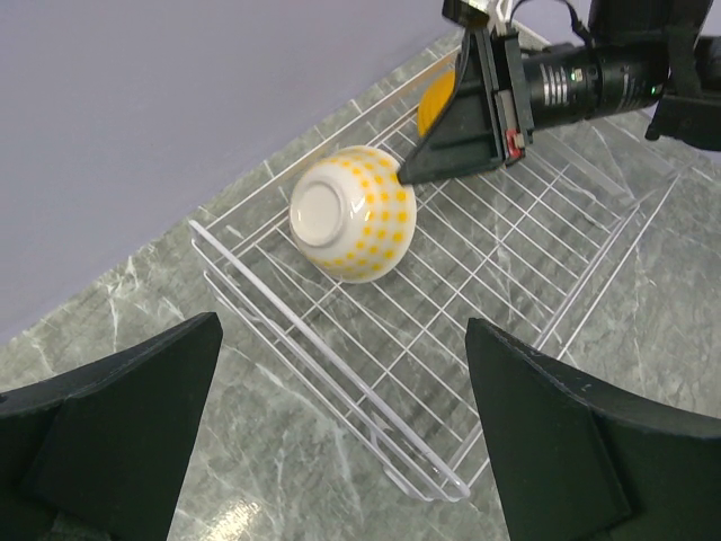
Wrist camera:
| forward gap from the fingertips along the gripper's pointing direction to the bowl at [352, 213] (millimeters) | 170 |
